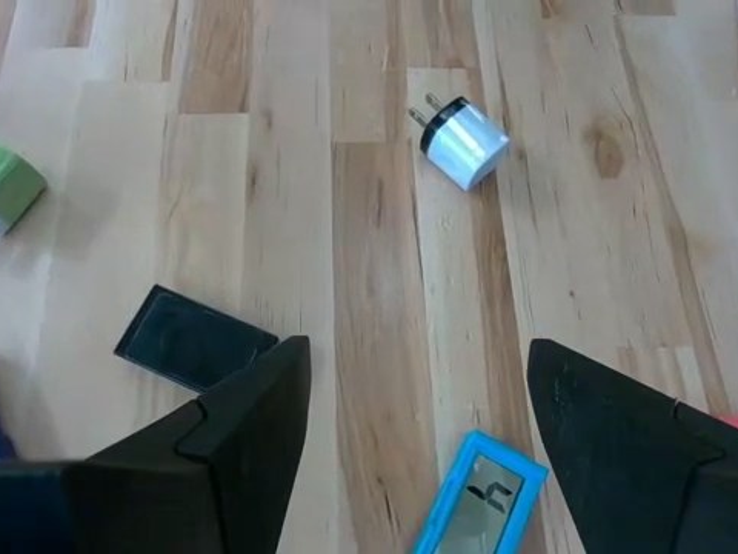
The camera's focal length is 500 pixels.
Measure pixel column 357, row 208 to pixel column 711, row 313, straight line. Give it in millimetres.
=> 188 millimetres.
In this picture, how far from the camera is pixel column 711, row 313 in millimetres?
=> 246 millimetres.
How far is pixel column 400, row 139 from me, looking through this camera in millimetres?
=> 271 millimetres.
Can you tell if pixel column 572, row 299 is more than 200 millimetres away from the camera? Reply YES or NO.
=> YES.
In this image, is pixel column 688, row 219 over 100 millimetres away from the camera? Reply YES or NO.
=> YES.
